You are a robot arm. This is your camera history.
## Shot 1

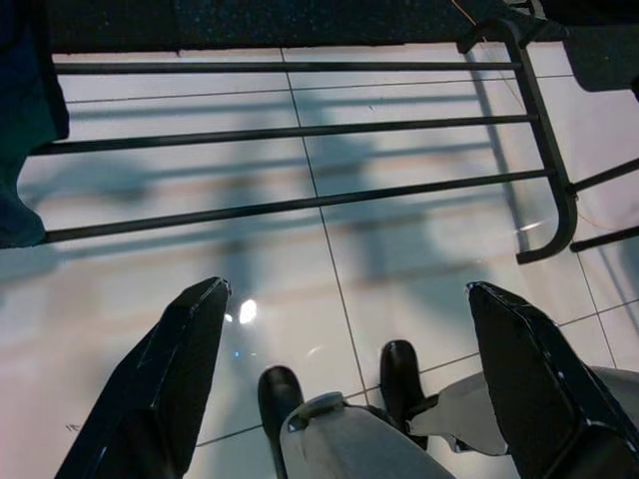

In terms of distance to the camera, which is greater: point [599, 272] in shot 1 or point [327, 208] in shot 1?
point [599, 272] in shot 1
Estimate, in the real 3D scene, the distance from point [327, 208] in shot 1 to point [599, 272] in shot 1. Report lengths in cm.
61.0 centimetres
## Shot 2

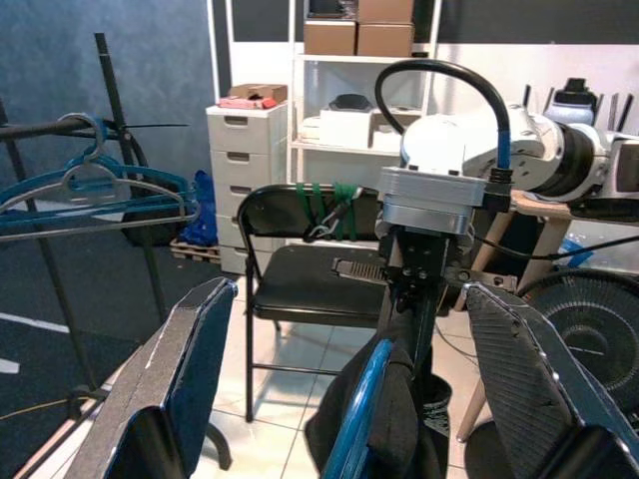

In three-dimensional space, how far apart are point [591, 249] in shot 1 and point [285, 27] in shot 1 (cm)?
78.2 centimetres
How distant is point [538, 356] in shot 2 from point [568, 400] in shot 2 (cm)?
1.1 centimetres
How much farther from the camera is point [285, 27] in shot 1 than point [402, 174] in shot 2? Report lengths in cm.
54.2 centimetres
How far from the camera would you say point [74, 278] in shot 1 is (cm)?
58.8 centimetres
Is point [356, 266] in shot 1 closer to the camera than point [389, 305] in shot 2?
no
